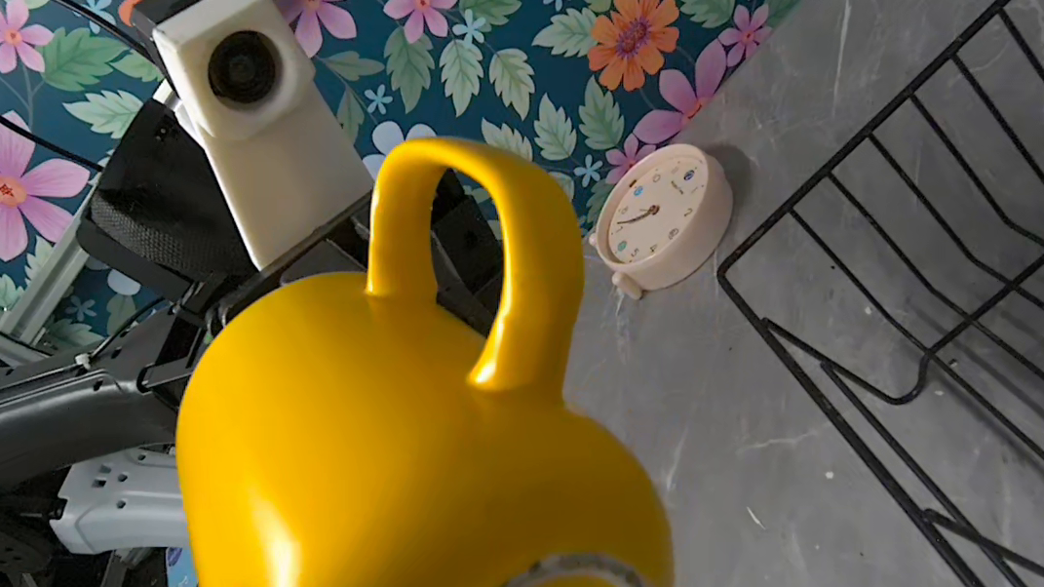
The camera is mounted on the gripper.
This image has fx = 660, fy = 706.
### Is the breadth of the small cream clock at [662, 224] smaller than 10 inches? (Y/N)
Y

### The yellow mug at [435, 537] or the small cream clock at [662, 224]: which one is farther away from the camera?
the small cream clock

